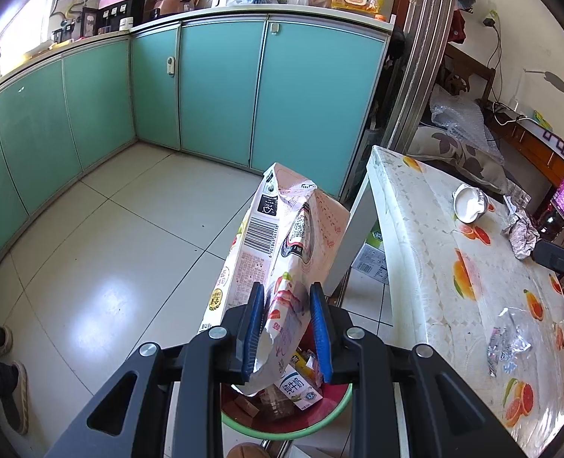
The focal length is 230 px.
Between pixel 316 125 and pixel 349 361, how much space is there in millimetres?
841

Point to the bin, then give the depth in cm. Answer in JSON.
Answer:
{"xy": [343, 397], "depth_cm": 25.9}

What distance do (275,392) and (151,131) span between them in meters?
1.363

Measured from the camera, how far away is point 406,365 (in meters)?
0.062

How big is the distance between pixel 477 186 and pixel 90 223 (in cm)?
151.8

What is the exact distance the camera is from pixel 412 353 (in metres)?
0.062

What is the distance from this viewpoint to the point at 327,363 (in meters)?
0.068

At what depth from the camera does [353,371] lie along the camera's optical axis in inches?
2.45

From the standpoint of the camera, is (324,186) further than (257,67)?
Yes

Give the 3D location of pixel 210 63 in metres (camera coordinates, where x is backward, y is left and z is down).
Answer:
(-0.734, 0.297, -0.683)

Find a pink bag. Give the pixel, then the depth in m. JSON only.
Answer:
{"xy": [283, 243], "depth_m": 0.126}

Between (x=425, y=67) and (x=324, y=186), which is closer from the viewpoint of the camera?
(x=425, y=67)

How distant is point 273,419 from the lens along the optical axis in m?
0.335

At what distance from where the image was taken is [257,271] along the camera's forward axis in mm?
127

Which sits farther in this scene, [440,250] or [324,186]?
[324,186]

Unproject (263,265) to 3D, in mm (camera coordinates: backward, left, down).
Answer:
(-129, 10, 21)

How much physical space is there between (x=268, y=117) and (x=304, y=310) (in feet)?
2.832

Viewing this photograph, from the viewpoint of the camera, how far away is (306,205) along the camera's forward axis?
14.2cm

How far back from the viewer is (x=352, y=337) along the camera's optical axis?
0.244ft
